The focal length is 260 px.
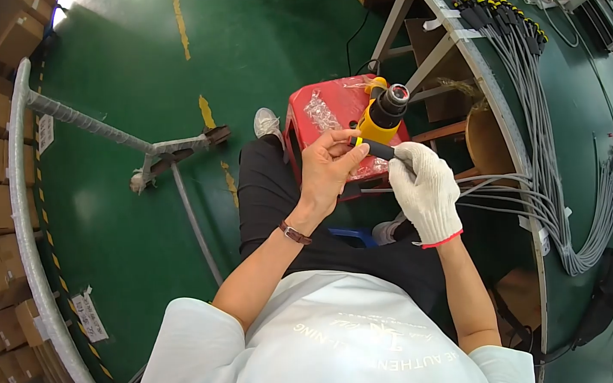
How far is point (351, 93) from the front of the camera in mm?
637

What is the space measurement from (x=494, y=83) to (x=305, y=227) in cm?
41.0

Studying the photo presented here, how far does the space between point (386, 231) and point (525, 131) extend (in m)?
0.680

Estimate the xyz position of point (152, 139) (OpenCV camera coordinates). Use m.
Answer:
(-0.831, -0.296, 1.238)

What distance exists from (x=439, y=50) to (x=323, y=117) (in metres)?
0.371

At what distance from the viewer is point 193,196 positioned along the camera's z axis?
1074 millimetres

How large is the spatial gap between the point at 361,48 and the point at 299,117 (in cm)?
74.1

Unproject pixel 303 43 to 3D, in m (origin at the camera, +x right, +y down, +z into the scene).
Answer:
(-0.018, -0.668, 1.058)

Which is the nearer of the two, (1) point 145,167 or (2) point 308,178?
(2) point 308,178

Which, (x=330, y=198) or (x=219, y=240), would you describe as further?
(x=219, y=240)

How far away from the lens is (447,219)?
304mm

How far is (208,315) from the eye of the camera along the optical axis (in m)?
0.262

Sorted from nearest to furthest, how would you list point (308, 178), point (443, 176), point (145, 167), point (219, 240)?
point (443, 176)
point (308, 178)
point (145, 167)
point (219, 240)

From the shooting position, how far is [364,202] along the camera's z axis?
1052 mm

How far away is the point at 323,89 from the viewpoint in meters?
0.640

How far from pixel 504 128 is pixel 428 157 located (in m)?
0.205

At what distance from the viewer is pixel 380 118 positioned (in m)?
0.439

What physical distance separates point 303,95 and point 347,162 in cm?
37.2

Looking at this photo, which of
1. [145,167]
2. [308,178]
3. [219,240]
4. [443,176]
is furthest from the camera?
[219,240]

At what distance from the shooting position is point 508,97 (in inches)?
13.79

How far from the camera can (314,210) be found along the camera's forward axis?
33.6cm

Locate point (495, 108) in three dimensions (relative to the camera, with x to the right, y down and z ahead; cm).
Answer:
(32.6, -15.2, 35.5)
